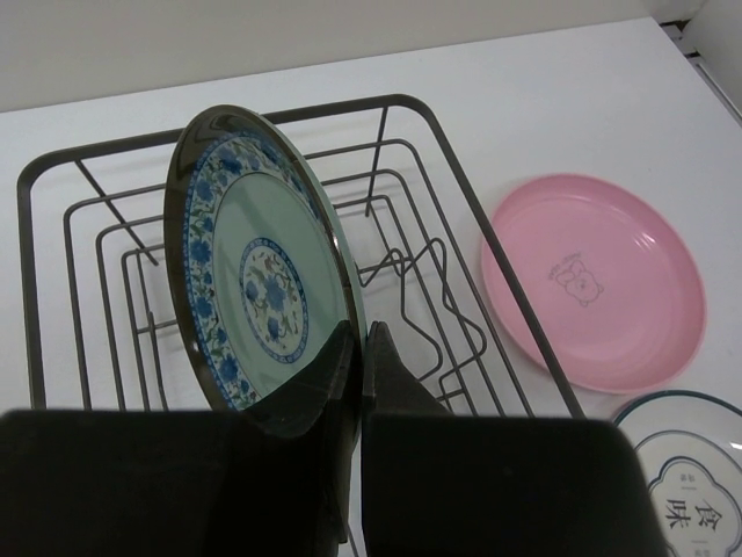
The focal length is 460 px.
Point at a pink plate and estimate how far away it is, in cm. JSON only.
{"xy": [609, 277], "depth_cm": 40.4}
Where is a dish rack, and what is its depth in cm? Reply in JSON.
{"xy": [400, 197], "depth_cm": 41.2}
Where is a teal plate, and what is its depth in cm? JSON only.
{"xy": [263, 277], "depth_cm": 18.9}
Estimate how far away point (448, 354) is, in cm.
35.8
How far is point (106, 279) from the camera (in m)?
0.343
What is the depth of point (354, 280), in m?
0.138
